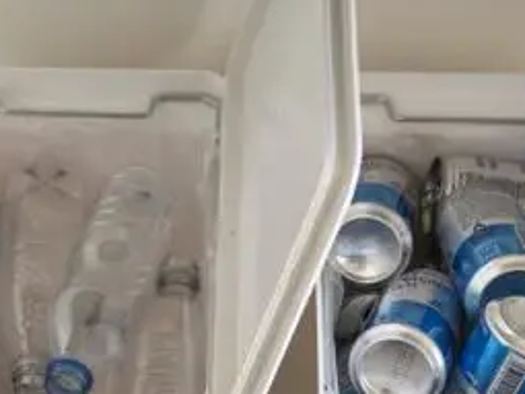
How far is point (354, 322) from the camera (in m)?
1.375
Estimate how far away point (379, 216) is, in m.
1.388
